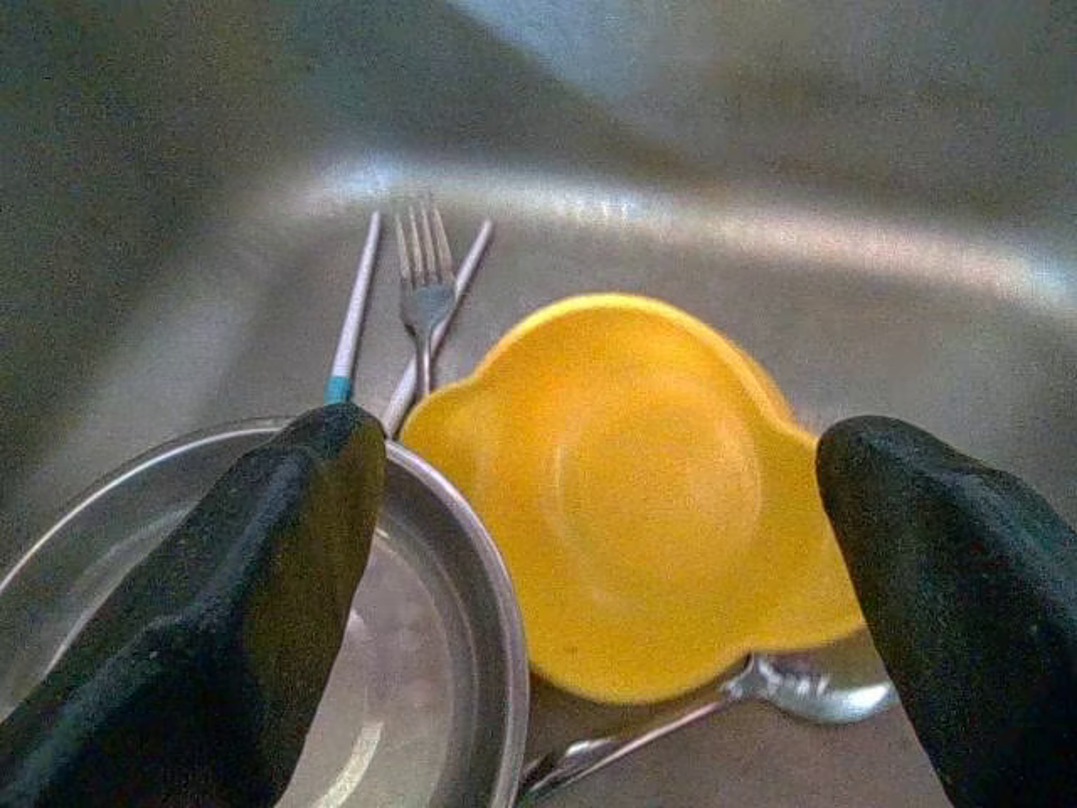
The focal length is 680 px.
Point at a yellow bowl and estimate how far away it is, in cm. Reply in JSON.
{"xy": [631, 489], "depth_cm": 20.2}
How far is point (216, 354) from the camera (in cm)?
25.4
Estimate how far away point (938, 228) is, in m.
0.249
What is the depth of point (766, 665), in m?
0.191
